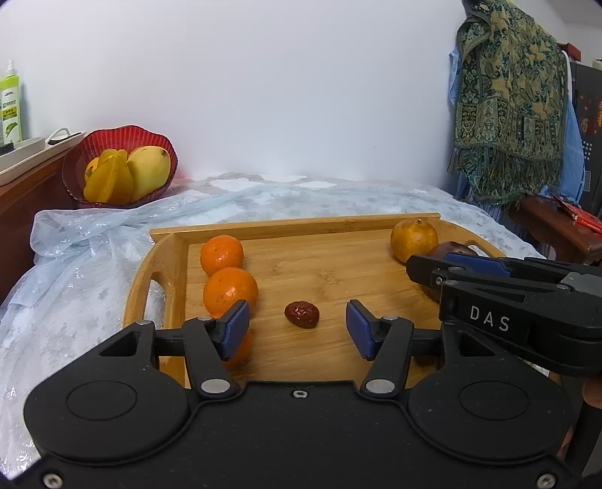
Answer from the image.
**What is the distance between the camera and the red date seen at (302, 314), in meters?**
0.200 meters.

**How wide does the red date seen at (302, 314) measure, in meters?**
0.027 meters.

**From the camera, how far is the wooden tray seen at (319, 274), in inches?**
10.4 inches.

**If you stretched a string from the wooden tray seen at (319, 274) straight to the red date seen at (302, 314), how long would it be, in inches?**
2.8 inches.

